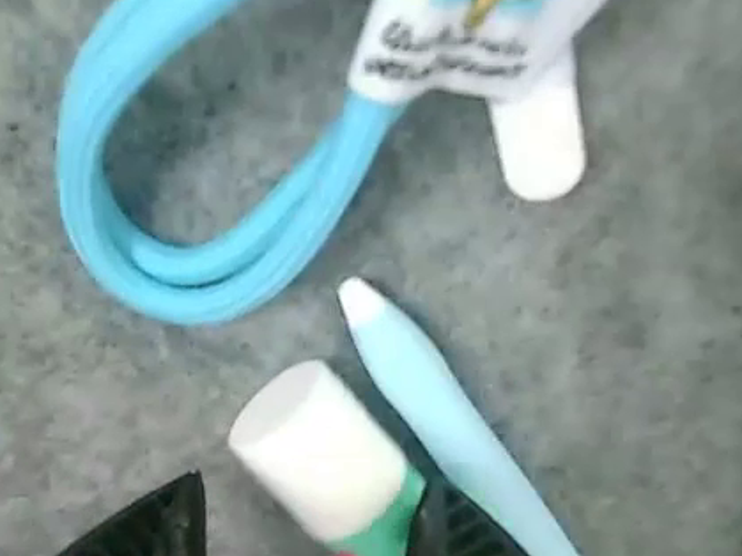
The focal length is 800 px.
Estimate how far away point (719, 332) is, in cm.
13.5
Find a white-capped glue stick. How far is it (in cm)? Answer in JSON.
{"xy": [307, 440], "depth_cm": 12.6}
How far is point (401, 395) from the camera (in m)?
0.13
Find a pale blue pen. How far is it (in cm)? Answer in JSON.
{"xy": [406, 367], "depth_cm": 12.8}
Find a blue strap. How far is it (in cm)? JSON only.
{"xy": [181, 284], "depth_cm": 12.3}
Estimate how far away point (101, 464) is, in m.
0.14
